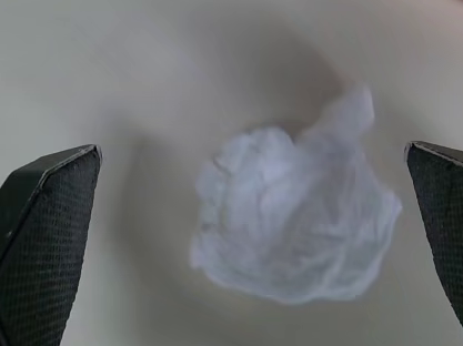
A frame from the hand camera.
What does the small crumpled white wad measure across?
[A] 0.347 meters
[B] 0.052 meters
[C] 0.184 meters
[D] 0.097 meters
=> [B]
